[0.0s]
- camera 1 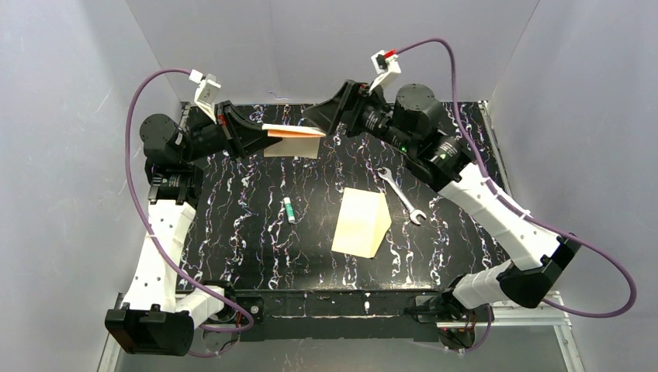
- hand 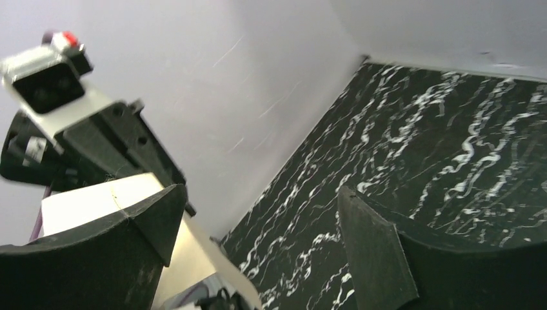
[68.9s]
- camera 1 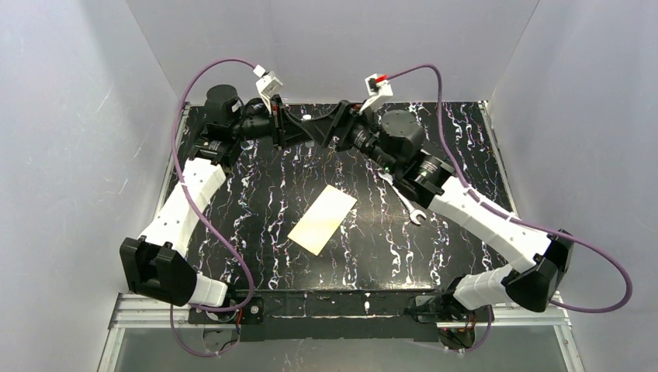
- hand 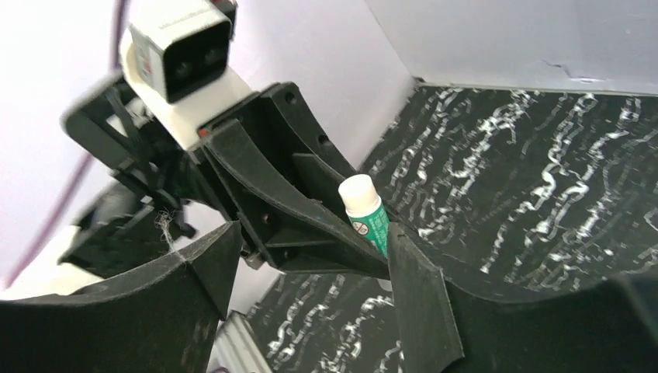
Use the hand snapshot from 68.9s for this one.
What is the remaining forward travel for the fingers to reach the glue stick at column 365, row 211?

1.9 cm

